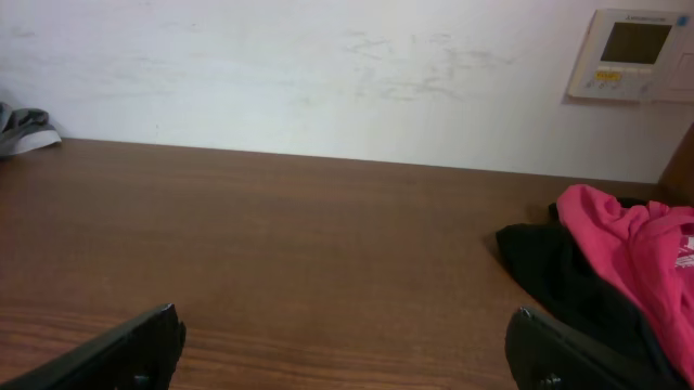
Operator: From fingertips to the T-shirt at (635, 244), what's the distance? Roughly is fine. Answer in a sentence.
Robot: Measured at the fingertips, my distance to the T-shirt is 40 centimeters.
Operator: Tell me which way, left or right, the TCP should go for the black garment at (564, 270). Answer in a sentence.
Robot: With respect to the fingers, the black garment is located on the right.
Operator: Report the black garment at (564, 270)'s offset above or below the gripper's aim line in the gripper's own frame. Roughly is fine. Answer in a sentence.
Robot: The up/down move of the end effector in its own frame that lines it up with the black garment at (564, 270) is 14 centimeters down.
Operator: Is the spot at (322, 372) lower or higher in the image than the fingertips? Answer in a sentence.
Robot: In the image, the spot at (322, 372) appears lower than the fingertips.
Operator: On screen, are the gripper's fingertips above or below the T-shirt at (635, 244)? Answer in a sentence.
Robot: In the picture, the gripper's fingertips are below the T-shirt at (635, 244).
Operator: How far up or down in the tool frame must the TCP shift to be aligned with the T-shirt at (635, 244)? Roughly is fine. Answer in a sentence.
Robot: The TCP, moving up or down in gripper coordinates to center on the T-shirt at (635, 244), needs to go 13 centimeters down.
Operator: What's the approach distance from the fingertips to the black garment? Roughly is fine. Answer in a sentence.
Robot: Ignoring sideways offset, the black garment is ahead of the fingertips along the tool axis by 22 centimeters.
